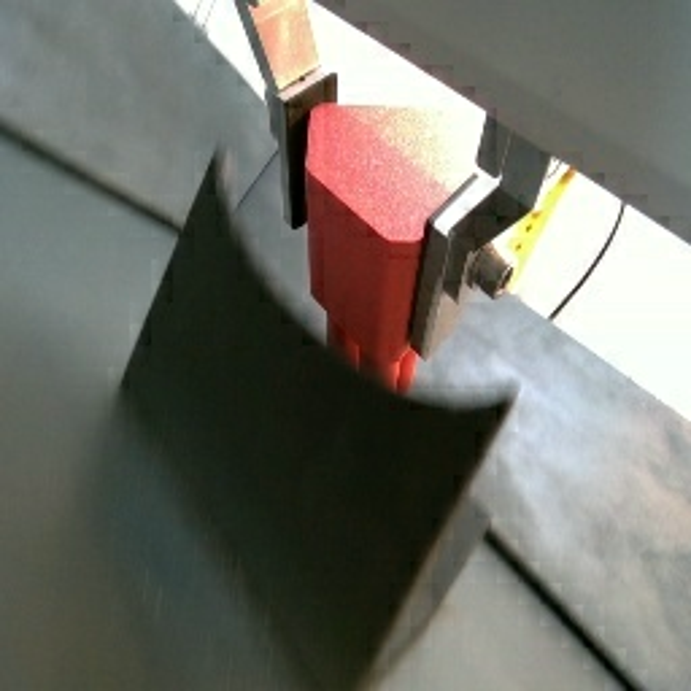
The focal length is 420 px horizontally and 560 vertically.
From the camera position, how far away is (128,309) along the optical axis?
21.6 cm

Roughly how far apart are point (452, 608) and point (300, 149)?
15.8 cm

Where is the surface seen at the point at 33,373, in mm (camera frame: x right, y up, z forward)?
(-95, -6, 131)

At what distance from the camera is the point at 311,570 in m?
0.111

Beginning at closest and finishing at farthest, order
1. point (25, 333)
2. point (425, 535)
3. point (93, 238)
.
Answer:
1. point (425, 535)
2. point (25, 333)
3. point (93, 238)

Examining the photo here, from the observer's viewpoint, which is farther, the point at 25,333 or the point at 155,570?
the point at 25,333

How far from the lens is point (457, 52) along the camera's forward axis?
0.074m

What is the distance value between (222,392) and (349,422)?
4.7 cm

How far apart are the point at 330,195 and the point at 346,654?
0.298 feet

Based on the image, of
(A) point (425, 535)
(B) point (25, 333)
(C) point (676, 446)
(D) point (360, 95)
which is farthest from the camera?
(D) point (360, 95)

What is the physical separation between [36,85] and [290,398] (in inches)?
13.53

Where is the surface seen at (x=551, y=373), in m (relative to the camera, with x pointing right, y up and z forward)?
(0.194, -0.017, 0.380)

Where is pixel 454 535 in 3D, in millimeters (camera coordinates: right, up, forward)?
(50, -60, 180)

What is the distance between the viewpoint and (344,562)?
10.7 cm

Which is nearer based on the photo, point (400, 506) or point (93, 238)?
point (400, 506)

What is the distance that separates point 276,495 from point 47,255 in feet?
0.534

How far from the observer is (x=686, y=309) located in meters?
0.508

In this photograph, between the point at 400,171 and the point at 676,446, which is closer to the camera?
the point at 400,171

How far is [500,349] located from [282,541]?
32.7 cm

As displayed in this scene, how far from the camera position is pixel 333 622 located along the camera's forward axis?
10.7cm

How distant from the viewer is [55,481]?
10.5 cm

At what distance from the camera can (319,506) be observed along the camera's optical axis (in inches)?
4.43

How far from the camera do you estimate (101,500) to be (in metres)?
0.110
